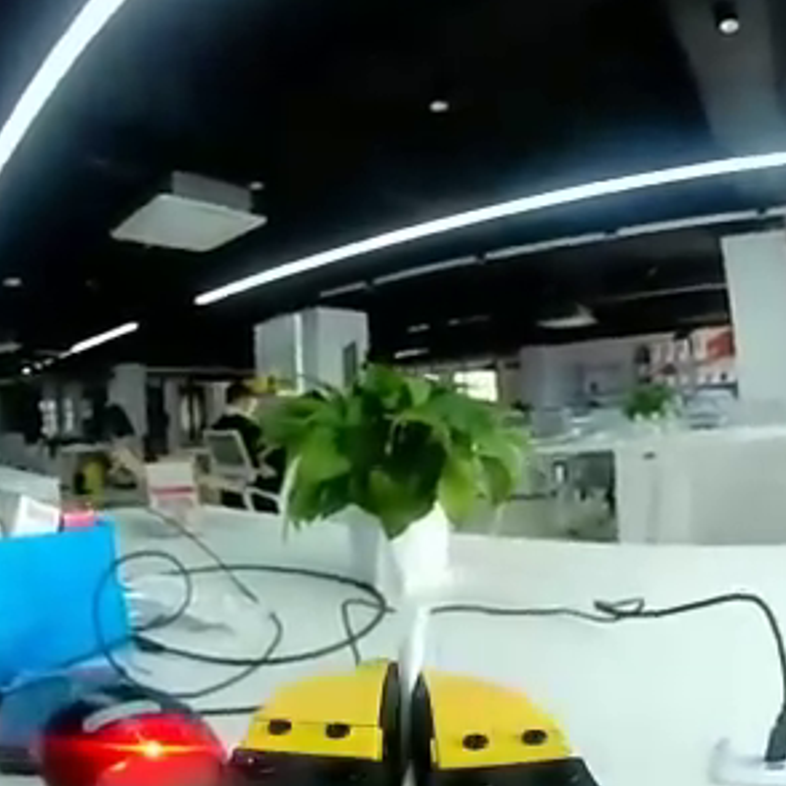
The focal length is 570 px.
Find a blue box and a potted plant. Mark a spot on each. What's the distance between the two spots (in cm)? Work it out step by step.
Blue box: at (20, 605), depth ≈ 40.9 cm
Potted plant: at (394, 453), depth ≈ 69.3 cm
Gap across the image ≈ 37.1 cm
Depth gap = 69.3 - 40.9 = 28.4 cm
Distance = sqrt(gap across the image^2 + depth gap^2) = sqrt(37.1^2 + 28.4^2) = 46.7 cm
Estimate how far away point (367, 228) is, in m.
4.386
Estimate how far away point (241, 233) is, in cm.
418.7
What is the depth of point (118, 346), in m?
4.892
